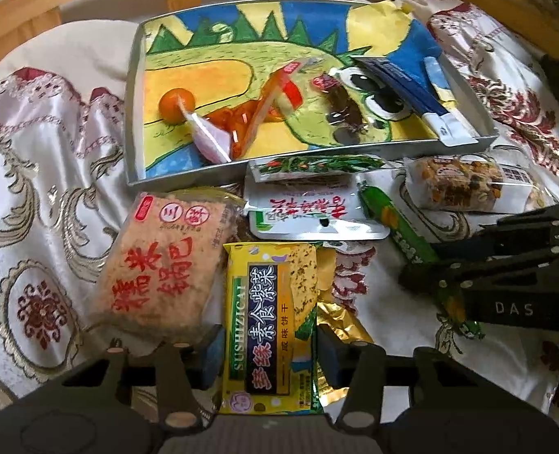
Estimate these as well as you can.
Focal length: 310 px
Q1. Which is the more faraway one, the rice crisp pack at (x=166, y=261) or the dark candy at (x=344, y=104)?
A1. The dark candy.

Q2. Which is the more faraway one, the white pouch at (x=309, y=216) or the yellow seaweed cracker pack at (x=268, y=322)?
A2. The white pouch.

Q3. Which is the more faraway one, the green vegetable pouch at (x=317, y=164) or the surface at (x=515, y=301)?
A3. The green vegetable pouch at (x=317, y=164).

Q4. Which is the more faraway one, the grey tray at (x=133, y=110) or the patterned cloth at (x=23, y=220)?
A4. The grey tray.

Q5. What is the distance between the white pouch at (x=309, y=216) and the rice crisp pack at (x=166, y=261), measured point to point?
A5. Approx. 98 millimeters.

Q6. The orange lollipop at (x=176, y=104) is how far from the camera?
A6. Approx. 242 millimeters.

